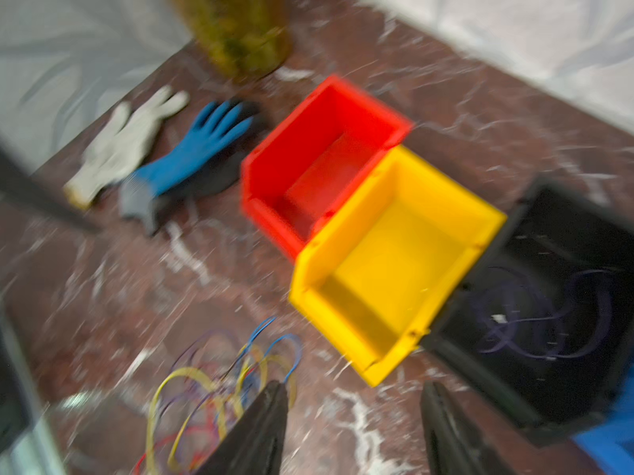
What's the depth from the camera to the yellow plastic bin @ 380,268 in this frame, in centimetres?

31.1 cm

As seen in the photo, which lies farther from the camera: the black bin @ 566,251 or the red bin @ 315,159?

the red bin

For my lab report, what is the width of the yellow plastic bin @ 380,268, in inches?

4.7 in

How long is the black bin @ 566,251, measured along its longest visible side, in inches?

7.1 in

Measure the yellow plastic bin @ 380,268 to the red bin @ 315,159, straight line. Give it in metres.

0.169 m

